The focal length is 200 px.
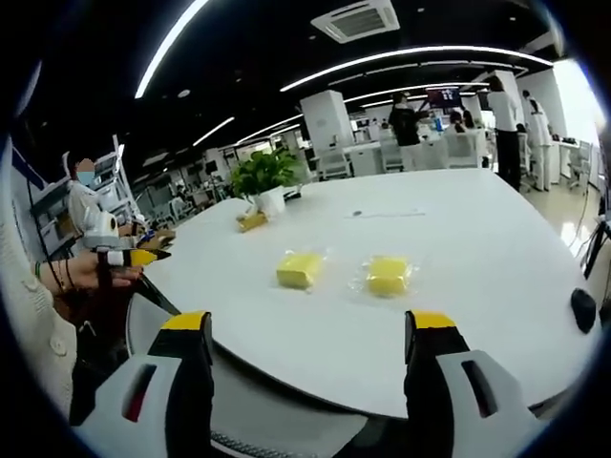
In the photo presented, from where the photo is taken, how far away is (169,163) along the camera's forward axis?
5.07m

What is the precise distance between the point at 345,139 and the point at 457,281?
18.742 ft

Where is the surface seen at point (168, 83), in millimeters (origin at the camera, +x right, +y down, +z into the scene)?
(-2300, -2374, 2106)

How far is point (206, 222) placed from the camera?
138.0 cm

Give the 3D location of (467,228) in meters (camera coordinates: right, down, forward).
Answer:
(0.441, 0.007, 0.426)

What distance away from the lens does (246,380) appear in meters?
0.25

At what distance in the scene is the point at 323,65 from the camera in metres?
3.28

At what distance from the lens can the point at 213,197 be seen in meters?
5.67

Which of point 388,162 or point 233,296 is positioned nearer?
point 233,296

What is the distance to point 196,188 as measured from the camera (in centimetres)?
562.3

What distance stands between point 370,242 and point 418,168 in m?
2.72

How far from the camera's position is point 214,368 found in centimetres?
27.8

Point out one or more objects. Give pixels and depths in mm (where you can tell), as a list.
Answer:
- potted plant (263, 176): 886 mm
- table (496, 239)

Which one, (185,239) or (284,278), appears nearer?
(284,278)

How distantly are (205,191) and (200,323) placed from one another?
639.9cm

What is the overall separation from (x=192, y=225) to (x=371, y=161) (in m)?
2.85

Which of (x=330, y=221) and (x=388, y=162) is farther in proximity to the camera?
(x=388, y=162)

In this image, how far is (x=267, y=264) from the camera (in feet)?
1.91
